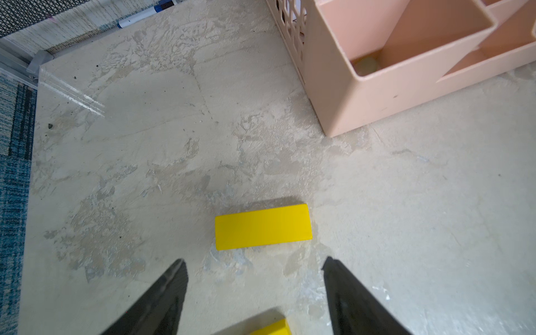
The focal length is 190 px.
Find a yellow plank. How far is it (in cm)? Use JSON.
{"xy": [281, 225], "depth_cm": 17.3}
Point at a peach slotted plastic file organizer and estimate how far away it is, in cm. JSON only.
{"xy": [432, 28], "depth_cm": 13.8}
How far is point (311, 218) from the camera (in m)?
0.186
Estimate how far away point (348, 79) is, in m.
0.116
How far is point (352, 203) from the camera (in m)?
0.183
